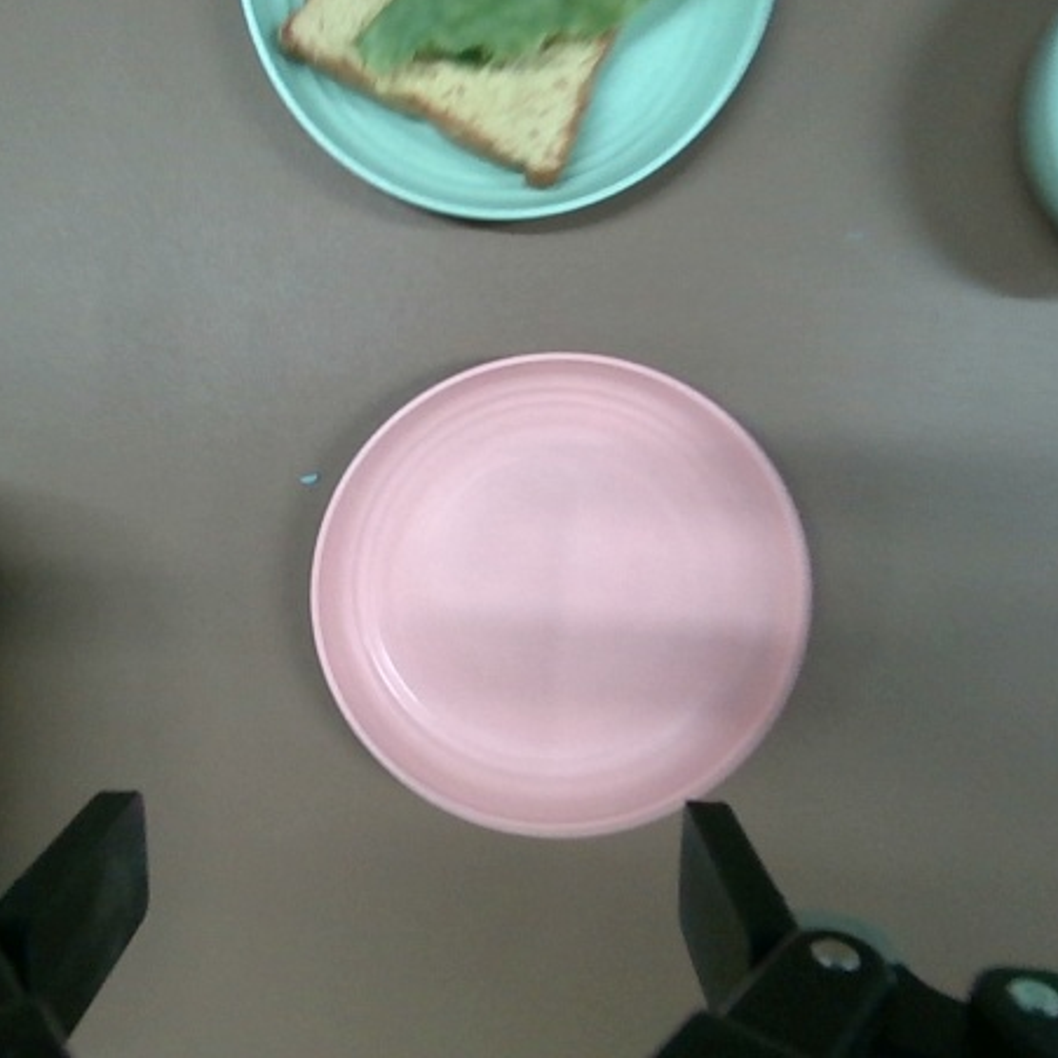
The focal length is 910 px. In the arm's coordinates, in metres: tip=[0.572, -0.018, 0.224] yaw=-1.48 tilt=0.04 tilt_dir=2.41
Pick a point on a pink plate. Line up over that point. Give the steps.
Pink plate: at (561, 566)
Going straight down, the gripper lands at: (463, 590)
Gap right in the picture ≈ 0.042 m
Gap up in the picture ≈ 0.010 m
Picture right, in the arm's axes = (cos(yaw), sin(yaw)) = (cos(-1.48), sin(-1.48)) = (0.091, -0.996)
Picture up, in the arm's axes = (-sin(yaw), cos(yaw)) = (0.996, 0.091)
Move = gap right × picture right + gap up × picture up = 0.042 × (0.091, -0.996) + 0.010 × (0.996, 0.091) = (0.014, -0.041) m
Goal = tip + move = (0.572, -0.018) + (0.014, -0.041) = (0.586, -0.059) m
Length of the move = √(0.014² + (-0.041)²) = 0.043 m
Lined up before moving (within 0.02 m)? 0.043 ≥ 0.02, so no
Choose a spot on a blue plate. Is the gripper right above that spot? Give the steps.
Blue plate: at (676, 66)
Going straight down, the gripper lands at: (463, 590)
Gap right in the picture ≈ 0.086 m
Gap up in the picture ≈ 0.207 m
Picture right, in the arm's axes = (cos(yaw), sin(yaw)) = (cos(-1.48), sin(-1.48)) = (0.091, -0.996)
Picture up, in the arm's axes = (-sin(yaw), cos(yaw)) = (0.996, 0.091)
Move = gap right × picture right + gap up × picture up = 0.086 × (0.091, -0.996) + 0.207 × (0.996, 0.091) = (0.214, -0.067) m
Goal = tip + move = (0.572, -0.018) + (0.214, -0.067) = (0.786, -0.085) m
Length of the move = √(0.214² + (-0.067)²) = 0.224 m
Lined up (within 0.02 m)? 0.224 ≥ 0.02, so no
